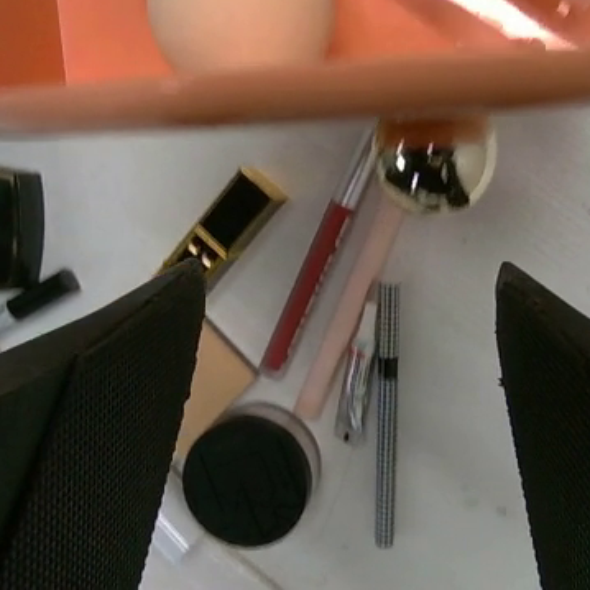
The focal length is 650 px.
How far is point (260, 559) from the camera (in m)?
0.330
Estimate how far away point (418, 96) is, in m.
0.077
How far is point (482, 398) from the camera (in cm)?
30.8
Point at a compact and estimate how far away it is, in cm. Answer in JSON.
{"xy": [252, 470], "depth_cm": 30.1}
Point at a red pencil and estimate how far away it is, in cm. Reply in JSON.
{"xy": [336, 219], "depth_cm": 30.7}
